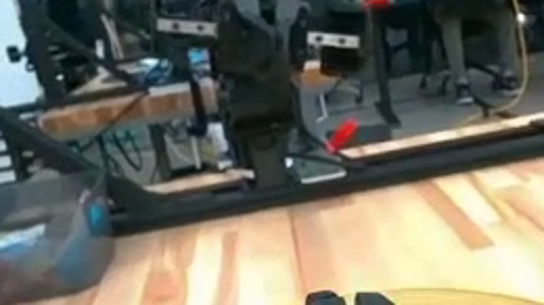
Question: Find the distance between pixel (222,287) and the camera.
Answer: 58.2 centimetres, roughly.

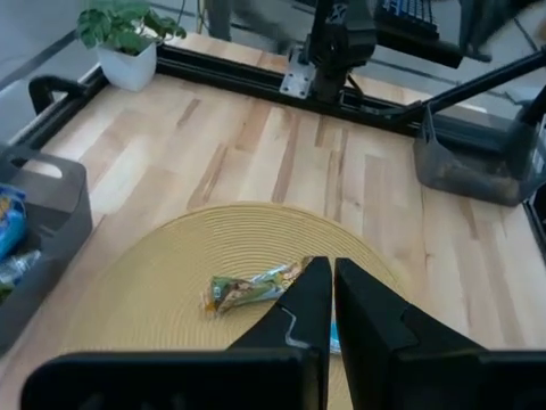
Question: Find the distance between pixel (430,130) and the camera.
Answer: 57.3 centimetres, roughly.

